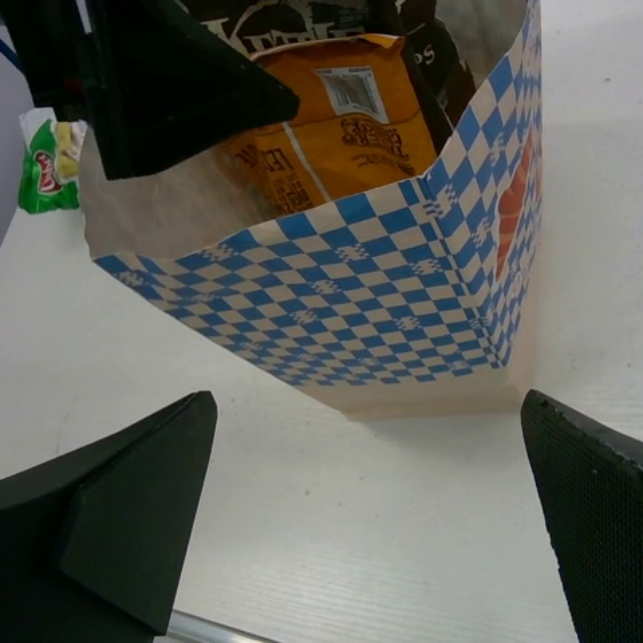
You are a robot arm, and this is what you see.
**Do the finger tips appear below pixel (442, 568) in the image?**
No.

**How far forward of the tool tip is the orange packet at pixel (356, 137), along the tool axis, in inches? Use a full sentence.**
Along the gripper's pointing direction, the orange packet at pixel (356, 137) lies ahead of the fingertips by 8.2in.

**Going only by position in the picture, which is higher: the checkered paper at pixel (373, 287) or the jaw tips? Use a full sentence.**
In the picture, the checkered paper at pixel (373, 287) appears higher than the jaw tips.

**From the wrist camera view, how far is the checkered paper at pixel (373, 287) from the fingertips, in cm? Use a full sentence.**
The gap from the gripper tips to the checkered paper at pixel (373, 287) is around 9.0cm.

